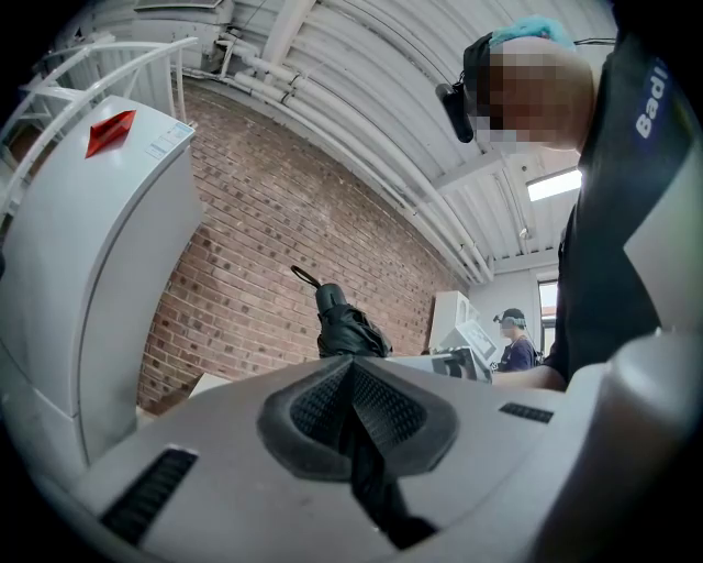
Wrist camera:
i need the depth for pixel (x=435, y=146)
46 inches.

Straight-line distance, the red brick wall located at (x=253, y=252) to pixel (x=368, y=221)?
37 inches.

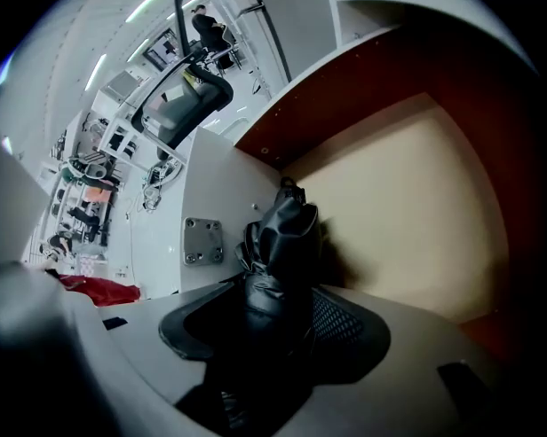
i need the depth for pixel (x=241, y=105)
42 inches.

Straight-line distance, pixel (x=241, y=105) to pixel (x=240, y=101)?
3 inches.

